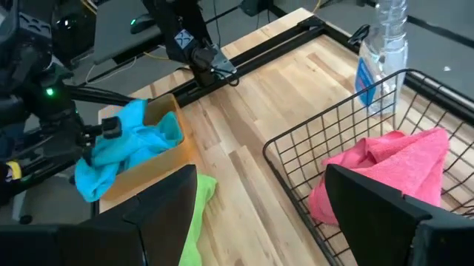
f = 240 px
1. The green towel located at (204, 195) — how far ahead of the fingertips along the approach axis (cm)? Digits only.
28.8
2. Sideways move to line up with the green towel located at (204, 195), please. Measure in cm. Digits only. Count left as positive.
+8.0
3. In this camera frame, is the green towel located at (204, 195) above or below where the gripper is pointing, i.e. should it move up or down?
down
